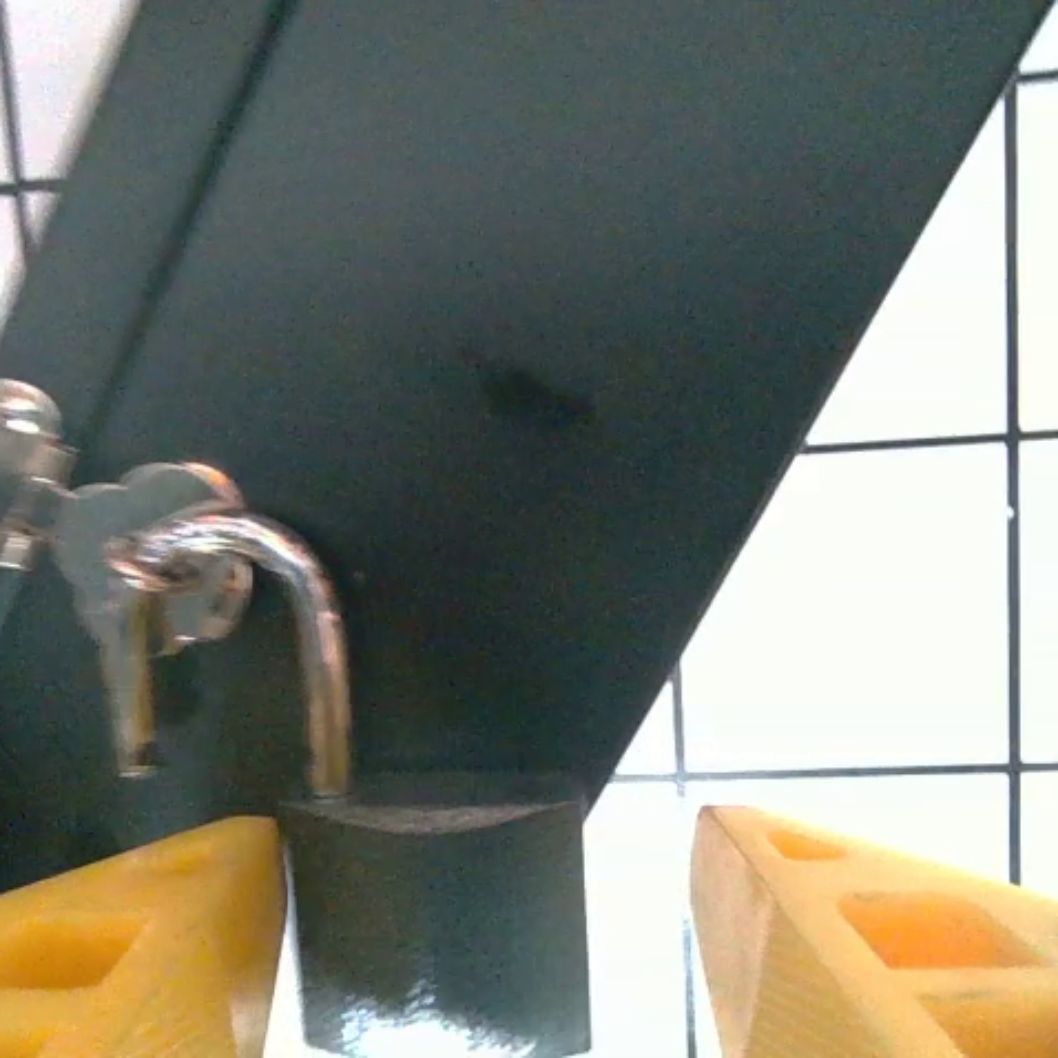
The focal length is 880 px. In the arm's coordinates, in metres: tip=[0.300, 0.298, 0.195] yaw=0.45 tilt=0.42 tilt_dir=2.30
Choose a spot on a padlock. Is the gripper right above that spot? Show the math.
Padlock: pixel (441, 913)
Going straight down, the gripper lands at: (483, 858)
Error right in the picture ≈ -0.003 m
Error up in the picture ≈ 0.000 m
Picture right, in the arm's axes = (cos(yaw), sin(yaw)) = (cos(0.45), sin(0.45)) = (0.900, 0.435)
Picture up, in the arm's axes = (-sin(yaw), cos(yaw)) = (-0.435, 0.900)
Move = error right × picture right + error up × picture up = -0.003 × (0.900, 0.435) + 0.000 × (-0.435, 0.900) = (-0.003, -0.001) m
New position = tip + move = (0.300, 0.298) + (-0.003, -0.001) = (0.297, 0.297) m
Length of the move = √((-0.003)² + (-0.001)²) = 0.003 m
Lined up (within 0.02 m)? 0.003 < 0.02, so yes
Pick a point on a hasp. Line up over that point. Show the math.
Hasp: pixel (23, 492)
Going straight down, the gripper lands at: (483, 858)
Error right in the picture ≈ -0.053 m
Error up in the picture ≈ 0.040 m
Picture right, in the arm's axes = (cos(yaw), sin(yaw)) = (cos(0.45), sin(0.45)) = (0.900, 0.435)
Picture up, in the arm's axes = (-sin(yaw), cos(yaw)) = (-0.435, 0.900)
Move = error right × picture right + error up × picture up = -0.053 × (0.900, 0.435) + 0.040 × (-0.435, 0.900) = (-0.065, 0.013) m
New position = tip + move = (0.300, 0.298) + (-0.065, 0.013) = (0.235, 0.311) m
Length of the move = √((-0.065)² + 0.013²) = 0.066 m
Lined up before the move (within 0.02 m)? 0.066 ≥ 0.02, so no
